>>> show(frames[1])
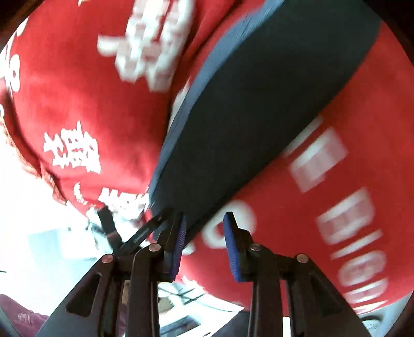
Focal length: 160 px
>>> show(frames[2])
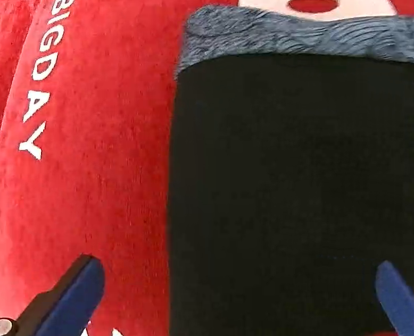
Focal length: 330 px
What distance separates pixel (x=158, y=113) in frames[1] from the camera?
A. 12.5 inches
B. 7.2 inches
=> A. 12.5 inches
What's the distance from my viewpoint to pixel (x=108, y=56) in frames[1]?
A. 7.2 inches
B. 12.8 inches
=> A. 7.2 inches
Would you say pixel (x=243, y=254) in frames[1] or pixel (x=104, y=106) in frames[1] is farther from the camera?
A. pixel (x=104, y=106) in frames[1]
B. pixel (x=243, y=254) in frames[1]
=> A. pixel (x=104, y=106) in frames[1]
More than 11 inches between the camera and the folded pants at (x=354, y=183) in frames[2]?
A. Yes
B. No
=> B. No
